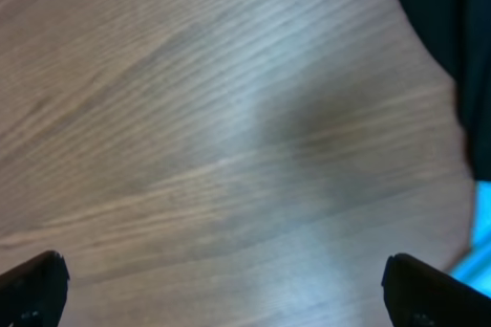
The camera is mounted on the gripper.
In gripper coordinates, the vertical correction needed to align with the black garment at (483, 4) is 6.4 cm up.
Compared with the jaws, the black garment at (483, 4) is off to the right.
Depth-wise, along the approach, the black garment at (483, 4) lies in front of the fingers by 17.5 cm.
